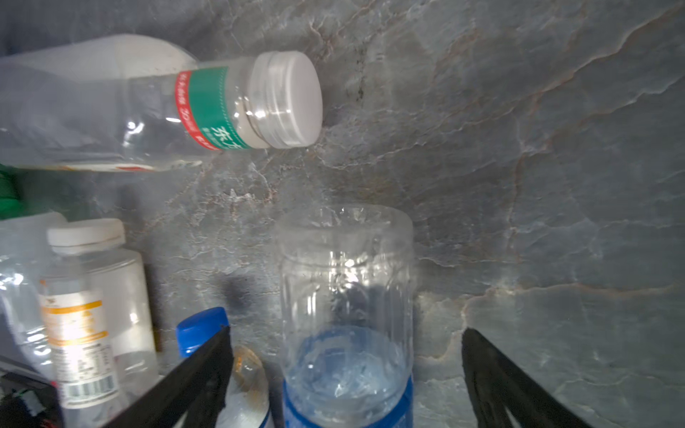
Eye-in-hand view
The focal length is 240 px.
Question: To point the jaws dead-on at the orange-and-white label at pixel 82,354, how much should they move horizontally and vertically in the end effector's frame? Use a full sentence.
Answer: The alignment correction needed for the orange-and-white label at pixel 82,354 in the gripper frame is 19.8 cm to the left and 8.8 cm down.

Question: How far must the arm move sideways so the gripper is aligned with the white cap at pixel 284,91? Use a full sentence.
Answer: For the fingers to line up with the white cap at pixel 284,91, the hand should shift 2.5 cm to the left.

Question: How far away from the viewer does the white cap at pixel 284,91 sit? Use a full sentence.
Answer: Looking through the camera, the white cap at pixel 284,91 is about 10.4 cm away.

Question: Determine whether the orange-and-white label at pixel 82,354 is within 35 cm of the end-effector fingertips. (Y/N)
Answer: Y

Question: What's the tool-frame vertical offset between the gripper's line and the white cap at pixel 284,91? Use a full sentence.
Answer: Viewed through the wrist-mounted camera, the white cap at pixel 284,91 is displaced vertically from the gripper's boresight by 8.2 cm up.

